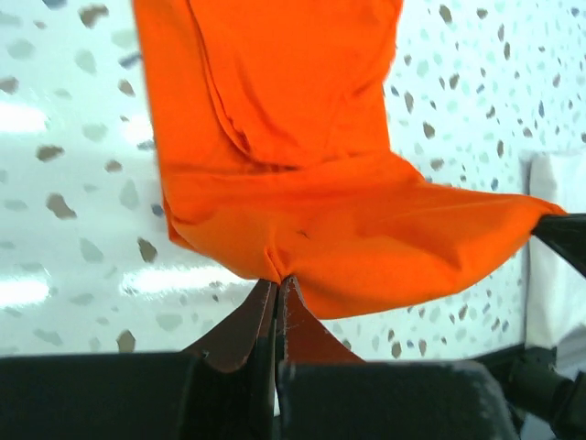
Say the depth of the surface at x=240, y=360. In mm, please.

67 mm

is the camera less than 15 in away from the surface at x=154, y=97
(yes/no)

yes

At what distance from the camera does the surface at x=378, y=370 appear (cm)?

3.3 cm

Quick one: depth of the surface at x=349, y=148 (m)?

0.326 m

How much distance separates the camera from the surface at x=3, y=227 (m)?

0.223 m

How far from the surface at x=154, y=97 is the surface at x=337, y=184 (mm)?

158 mm

